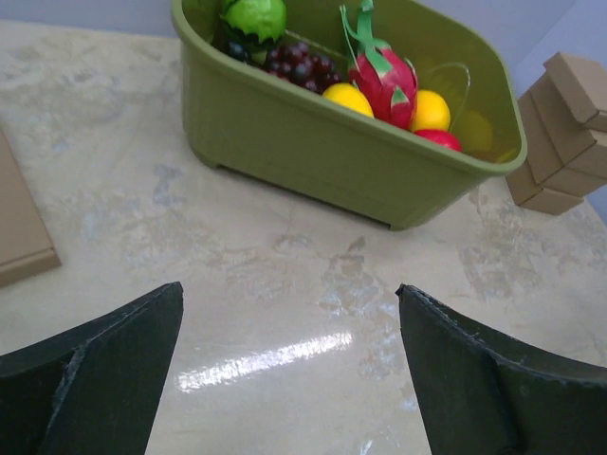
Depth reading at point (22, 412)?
0.065 meters
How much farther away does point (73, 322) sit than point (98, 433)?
0.229 meters
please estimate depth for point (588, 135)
0.504 meters
